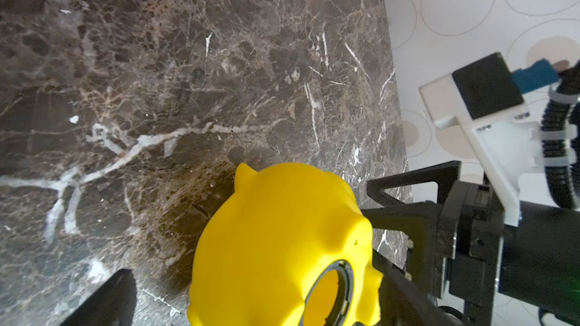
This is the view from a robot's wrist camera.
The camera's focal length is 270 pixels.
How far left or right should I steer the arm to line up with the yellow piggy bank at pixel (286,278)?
Right by 1.3 cm
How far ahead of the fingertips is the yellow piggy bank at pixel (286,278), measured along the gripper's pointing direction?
1.6 cm
